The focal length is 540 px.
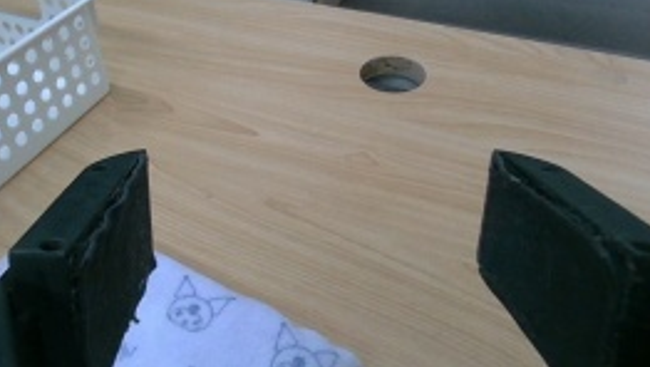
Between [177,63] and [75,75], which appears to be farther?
[177,63]

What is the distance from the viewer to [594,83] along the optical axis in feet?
1.33

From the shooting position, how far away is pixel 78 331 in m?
0.07

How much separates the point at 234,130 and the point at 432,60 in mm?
168

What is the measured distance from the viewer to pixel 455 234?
307mm

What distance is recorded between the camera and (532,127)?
0.37 m

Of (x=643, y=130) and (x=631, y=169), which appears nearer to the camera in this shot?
(x=631, y=169)

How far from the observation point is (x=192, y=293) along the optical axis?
243 mm

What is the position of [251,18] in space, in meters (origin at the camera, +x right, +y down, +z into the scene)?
(-0.067, -0.151, 0.480)

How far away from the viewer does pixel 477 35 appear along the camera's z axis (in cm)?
45.1

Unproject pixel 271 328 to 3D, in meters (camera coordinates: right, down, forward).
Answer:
(-0.023, 0.061, 0.231)

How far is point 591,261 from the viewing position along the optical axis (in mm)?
74

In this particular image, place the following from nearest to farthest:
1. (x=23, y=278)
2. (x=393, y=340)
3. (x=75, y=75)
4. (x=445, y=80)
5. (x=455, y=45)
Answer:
(x=23, y=278) < (x=393, y=340) < (x=75, y=75) < (x=445, y=80) < (x=455, y=45)

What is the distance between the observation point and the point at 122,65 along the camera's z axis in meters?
0.43

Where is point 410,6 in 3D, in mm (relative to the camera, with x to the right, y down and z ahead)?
(260, -547, 1662)

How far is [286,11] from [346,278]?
0.29 meters

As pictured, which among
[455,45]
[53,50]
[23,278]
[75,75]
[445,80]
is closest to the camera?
[23,278]

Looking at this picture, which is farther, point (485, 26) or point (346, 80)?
point (485, 26)

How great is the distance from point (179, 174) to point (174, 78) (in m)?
0.11

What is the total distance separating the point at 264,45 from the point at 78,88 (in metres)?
0.16

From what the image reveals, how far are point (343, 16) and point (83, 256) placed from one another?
44.6 cm

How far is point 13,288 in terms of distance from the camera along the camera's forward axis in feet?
0.21

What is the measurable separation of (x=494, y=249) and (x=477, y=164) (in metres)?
0.26
